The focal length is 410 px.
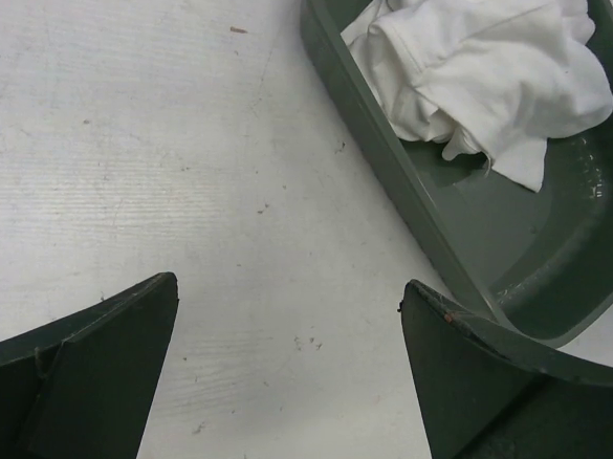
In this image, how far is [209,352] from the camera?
0.905 ft

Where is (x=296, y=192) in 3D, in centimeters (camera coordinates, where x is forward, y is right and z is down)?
(30.5, -0.8, -2.7)

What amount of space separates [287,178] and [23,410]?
24.7 centimetres

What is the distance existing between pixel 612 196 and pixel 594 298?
13.7 centimetres

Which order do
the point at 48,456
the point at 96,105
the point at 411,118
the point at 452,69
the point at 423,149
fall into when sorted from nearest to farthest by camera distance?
1. the point at 48,456
2. the point at 96,105
3. the point at 452,69
4. the point at 411,118
5. the point at 423,149

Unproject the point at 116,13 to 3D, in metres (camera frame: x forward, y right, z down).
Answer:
(0.268, -0.124, -0.141)

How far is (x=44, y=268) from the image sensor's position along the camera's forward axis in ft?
0.80

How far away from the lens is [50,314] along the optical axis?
244mm

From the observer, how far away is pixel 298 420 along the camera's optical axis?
29.6 cm

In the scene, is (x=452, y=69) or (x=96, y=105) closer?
(x=96, y=105)

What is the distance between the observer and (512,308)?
0.35 m

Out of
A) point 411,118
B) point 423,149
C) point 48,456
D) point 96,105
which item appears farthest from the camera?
point 423,149

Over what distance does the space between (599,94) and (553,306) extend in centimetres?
17.9

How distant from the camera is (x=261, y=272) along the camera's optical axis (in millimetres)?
292

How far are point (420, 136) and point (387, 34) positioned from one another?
8.2cm

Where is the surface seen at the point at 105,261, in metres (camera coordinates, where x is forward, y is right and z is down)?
(0.257, -0.127, 0.020)

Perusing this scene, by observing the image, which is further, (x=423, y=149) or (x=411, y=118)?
(x=423, y=149)

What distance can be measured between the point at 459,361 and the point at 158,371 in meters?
0.09

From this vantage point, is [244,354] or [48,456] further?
[244,354]

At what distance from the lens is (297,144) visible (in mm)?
308

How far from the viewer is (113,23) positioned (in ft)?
0.88

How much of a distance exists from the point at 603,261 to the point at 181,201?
358mm

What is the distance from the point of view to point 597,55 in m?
0.36
